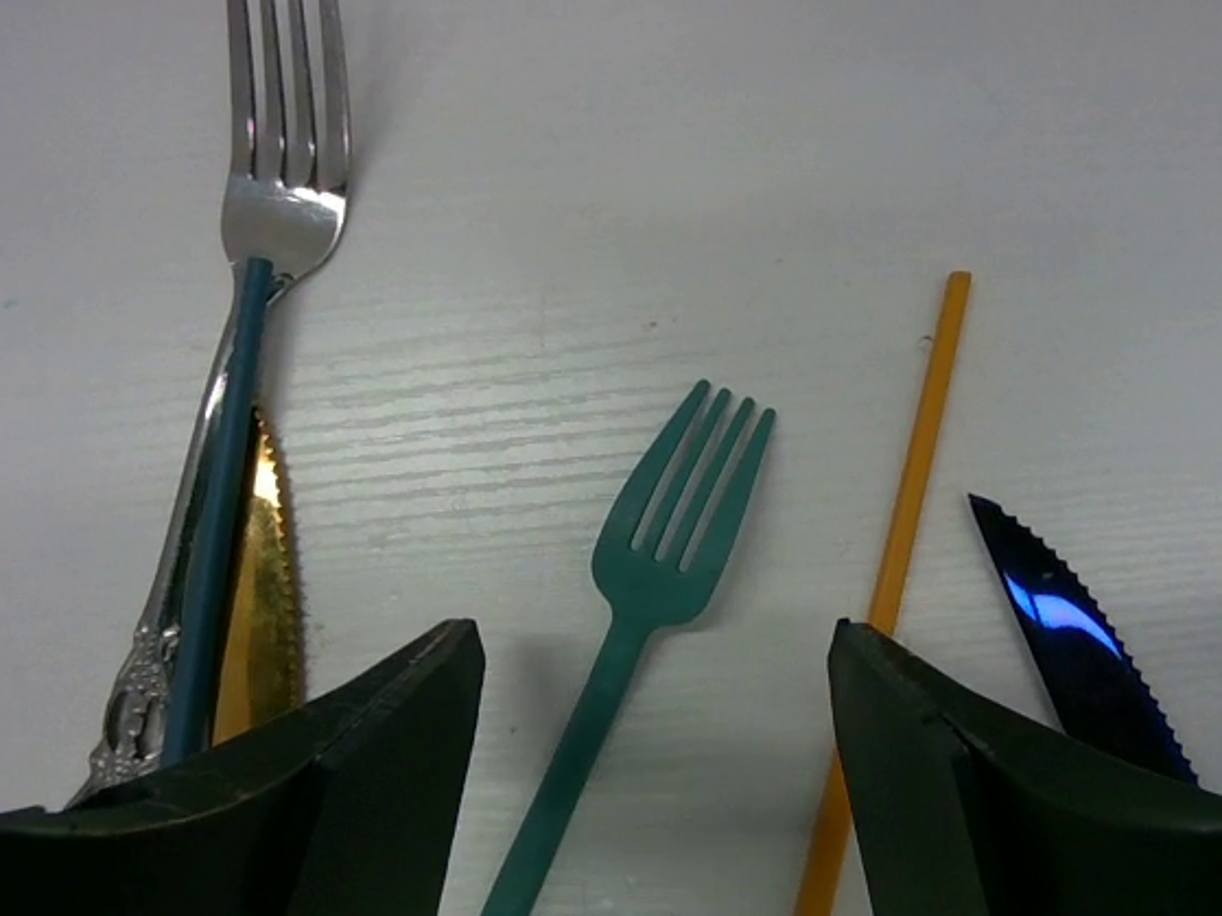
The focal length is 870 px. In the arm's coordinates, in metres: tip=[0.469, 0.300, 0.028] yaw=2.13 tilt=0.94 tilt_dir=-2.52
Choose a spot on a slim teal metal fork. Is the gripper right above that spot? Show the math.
Slim teal metal fork: pixel (670, 527)
Spot straight below the gripper: (657, 638)
Gap right in the image ≈ 0.003 m
Gap up in the image ≈ 0.020 m
Image right, in the arm's axes = (cos(yaw), sin(yaw)) = (cos(2.13), sin(2.13)) = (-0.531, 0.848)
Image up, in the arm's axes = (-sin(yaw), cos(yaw)) = (-0.848, -0.531)
Move = gap right · image right + gap up · image up = 0.003 · (-0.531, 0.848) + 0.020 · (-0.848, -0.531) = (-0.019, -0.008) m
New position = tip + move = (0.469, 0.300) + (-0.019, -0.008) = (0.450, 0.292) m
Length of the move = √((-0.019)² + (-0.008)²) = 0.021 m
Lined up (within 0.02 m)? 0.021 ≥ 0.02, so no
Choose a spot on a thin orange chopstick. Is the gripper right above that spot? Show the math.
Thin orange chopstick: pixel (899, 569)
Spot straight below the gripper: (657, 638)
Gap right in the image ≈ 0.046 m
Gap up in the image ≈ 0.013 m
Image right, in the arm's axes = (cos(yaw), sin(yaw)) = (cos(2.13), sin(2.13)) = (-0.531, 0.848)
Image up, in the arm's axes = (-sin(yaw), cos(yaw)) = (-0.848, -0.531)
Move = gap right · image right + gap up · image up = 0.046 · (-0.531, 0.848) + 0.013 · (-0.848, -0.531) = (-0.035, 0.032) m
New position = tip + move = (0.469, 0.300) + (-0.035, 0.032) = (0.434, 0.332) m
Length of the move = √((-0.035)² + 0.032²) = 0.047 m
Lined up (within 0.02 m)? 0.047 ≥ 0.02, so no
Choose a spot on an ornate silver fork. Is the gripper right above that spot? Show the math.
Ornate silver fork: pixel (289, 197)
Spot straight below the gripper: (657, 638)
Gap right in the image ≈ -0.076 m
Gap up in the image ≈ 0.090 m
Image right, in the arm's axes = (cos(yaw), sin(yaw)) = (cos(2.13), sin(2.13)) = (-0.531, 0.848)
Image up, in the arm's axes = (-sin(yaw), cos(yaw)) = (-0.848, -0.531)
Move = gap right · image right + gap up · image up = -0.076 · (-0.531, 0.848) + 0.090 · (-0.848, -0.531) = (-0.036, -0.112) m
New position = tip + move = (0.469, 0.300) + (-0.036, -0.112) = (0.433, 0.188) m
Length of the move = √((-0.036)² + (-0.112)²) = 0.118 m
Lined up (within 0.02 m)? 0.118 ≥ 0.02, so no
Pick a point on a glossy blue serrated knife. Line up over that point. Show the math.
Glossy blue serrated knife: pixel (1074, 635)
Spot straight below the gripper: (657, 638)
Gap right in the image ≈ 0.078 m
Gap up in the image ≈ 0.000 m
Image right, in the arm's axes = (cos(yaw), sin(yaw)) = (cos(2.13), sin(2.13)) = (-0.531, 0.848)
Image up, in the arm's axes = (-sin(yaw), cos(yaw)) = (-0.848, -0.531)
Move = gap right · image right + gap up · image up = 0.078 · (-0.531, 0.848) + 0.000 · (-0.848, -0.531) = (-0.041, 0.066) m
New position = tip + move = (0.469, 0.300) + (-0.041, 0.066) = (0.428, 0.366) m
Length of the move = √((-0.041)² + 0.066²) = 0.078 m
Lined up already (within 0.02 m)? 0.078 ≥ 0.02, so no
